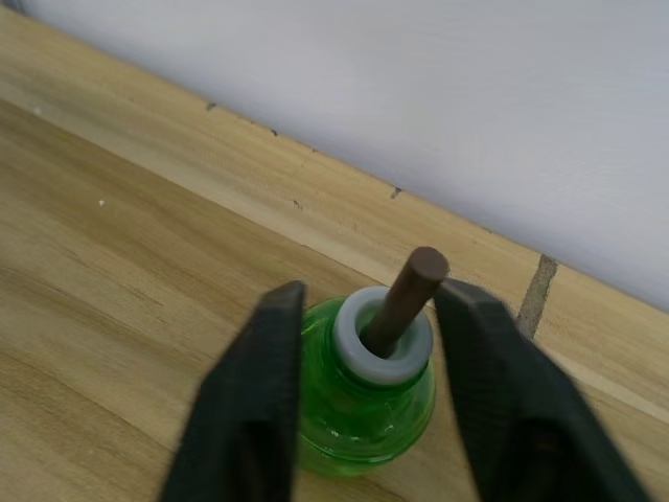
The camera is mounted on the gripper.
> How far is the spot at pixel x=204, y=191 from where the picture was taken, in m?
0.152 m
> Work out how far the liquid bottle located at x=369, y=401 is from the camera's viewpoint. Measure in m.
0.090 m
> From this vantage point, how far off is the spot at pixel x=246, y=252, in m?
0.140 m
> Please tell me the depth of the spot at pixel x=455, y=231 as seen from the camera. Measure in m.
0.165 m
> Figure out whether the spot at pixel x=5, y=109 or the spot at pixel x=520, y=334 is nearer the camera.
the spot at pixel x=520, y=334
> In this picture, how far from the camera is the spot at pixel x=194, y=111, in m?
0.177 m
